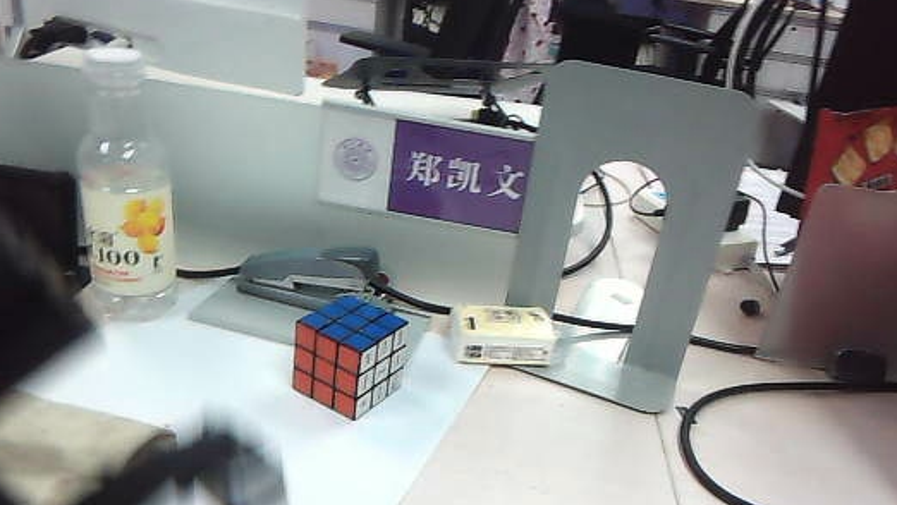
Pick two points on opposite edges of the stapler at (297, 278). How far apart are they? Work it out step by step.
Real size: about 12.4 cm
Opposite edges: (236, 282), (375, 275)
Size in pixels = sqrt((375 - 236)^2 + (282 - 275)^2) = 139 px
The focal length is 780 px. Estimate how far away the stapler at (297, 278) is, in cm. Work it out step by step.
Distance from the camera = focal length * real size / size in pixels = 780 * 12.4 / 139 = 69.6 cm
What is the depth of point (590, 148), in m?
0.574
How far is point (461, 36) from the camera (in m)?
1.622
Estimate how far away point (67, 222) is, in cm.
65.6
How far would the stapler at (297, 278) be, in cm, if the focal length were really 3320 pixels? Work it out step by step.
Distance from the camera = focal length * real size / size in pixels = 3320 * 12.4 / 139 = 296.2 cm
